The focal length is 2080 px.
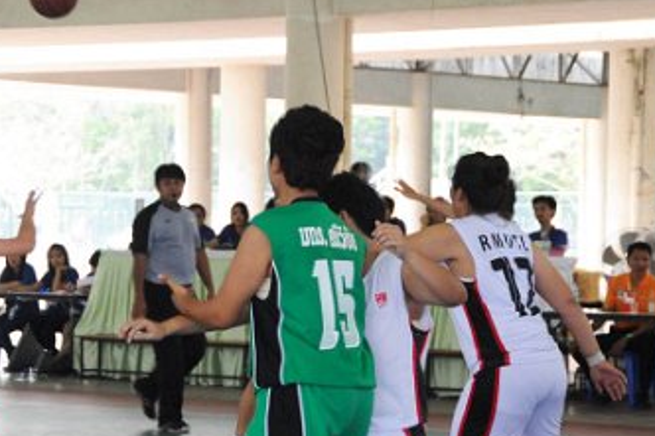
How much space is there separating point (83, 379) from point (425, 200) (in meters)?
13.9

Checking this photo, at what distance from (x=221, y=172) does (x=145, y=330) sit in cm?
3072

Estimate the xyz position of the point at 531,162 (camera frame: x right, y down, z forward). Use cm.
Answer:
(768, -207, 7885)

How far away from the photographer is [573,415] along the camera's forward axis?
60.5 feet

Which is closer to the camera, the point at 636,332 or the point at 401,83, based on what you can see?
the point at 636,332

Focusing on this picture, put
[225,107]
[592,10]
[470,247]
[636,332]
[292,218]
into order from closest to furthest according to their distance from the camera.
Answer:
1. [292,218]
2. [470,247]
3. [636,332]
4. [592,10]
5. [225,107]

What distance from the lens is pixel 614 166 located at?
37995 mm

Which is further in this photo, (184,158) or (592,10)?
(184,158)

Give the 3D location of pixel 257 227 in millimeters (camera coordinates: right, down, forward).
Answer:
(-220, 31, 6528)

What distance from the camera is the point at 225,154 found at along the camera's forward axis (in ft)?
122

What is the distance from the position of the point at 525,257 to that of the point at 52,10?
1633cm

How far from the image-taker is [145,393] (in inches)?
667

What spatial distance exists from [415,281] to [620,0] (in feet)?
55.7

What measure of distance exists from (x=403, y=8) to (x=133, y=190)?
55.3 meters

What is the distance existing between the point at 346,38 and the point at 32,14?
4514mm

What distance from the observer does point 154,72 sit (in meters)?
39.6

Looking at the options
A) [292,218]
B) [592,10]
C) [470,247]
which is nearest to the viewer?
[292,218]

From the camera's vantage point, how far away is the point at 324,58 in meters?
25.1

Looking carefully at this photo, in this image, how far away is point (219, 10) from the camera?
85.5ft

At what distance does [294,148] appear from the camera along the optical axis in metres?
6.61

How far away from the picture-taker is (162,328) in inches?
255

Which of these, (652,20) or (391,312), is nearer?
(391,312)

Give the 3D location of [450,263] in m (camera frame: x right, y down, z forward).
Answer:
(0.46, 0.17, 7.87)
